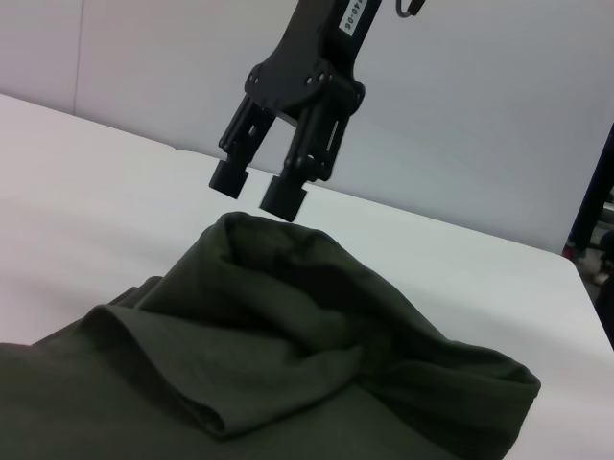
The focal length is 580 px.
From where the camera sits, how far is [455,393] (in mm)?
316

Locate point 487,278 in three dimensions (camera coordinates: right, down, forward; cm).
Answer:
(20.1, 4.8, 63.0)

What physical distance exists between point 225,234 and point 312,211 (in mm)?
388

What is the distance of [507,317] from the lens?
0.55m

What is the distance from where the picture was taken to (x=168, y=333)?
1.046ft

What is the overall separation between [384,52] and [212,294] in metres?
0.53

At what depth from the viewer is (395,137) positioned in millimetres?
791

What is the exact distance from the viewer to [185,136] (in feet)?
2.86

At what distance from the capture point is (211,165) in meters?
0.82

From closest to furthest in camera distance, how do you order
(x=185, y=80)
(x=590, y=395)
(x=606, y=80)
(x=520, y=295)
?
(x=590, y=395), (x=520, y=295), (x=606, y=80), (x=185, y=80)

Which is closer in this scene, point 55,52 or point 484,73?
point 484,73

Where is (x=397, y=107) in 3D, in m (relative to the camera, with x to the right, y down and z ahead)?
(0.129, -0.168, 0.779)

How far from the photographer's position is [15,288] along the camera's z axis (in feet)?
1.36

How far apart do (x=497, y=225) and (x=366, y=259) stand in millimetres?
272

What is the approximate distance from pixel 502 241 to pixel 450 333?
0.32 m

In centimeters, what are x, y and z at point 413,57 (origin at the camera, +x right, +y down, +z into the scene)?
(14.5, -22.6, 75.5)

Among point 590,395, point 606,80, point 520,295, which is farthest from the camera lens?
point 606,80

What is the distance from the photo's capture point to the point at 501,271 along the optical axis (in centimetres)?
65.8

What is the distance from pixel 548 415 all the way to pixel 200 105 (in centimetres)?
62.8

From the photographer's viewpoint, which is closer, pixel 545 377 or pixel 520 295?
pixel 545 377

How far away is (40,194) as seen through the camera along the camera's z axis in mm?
588

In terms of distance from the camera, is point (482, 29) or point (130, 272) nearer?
point (130, 272)

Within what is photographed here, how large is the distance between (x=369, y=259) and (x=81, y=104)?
0.55 meters
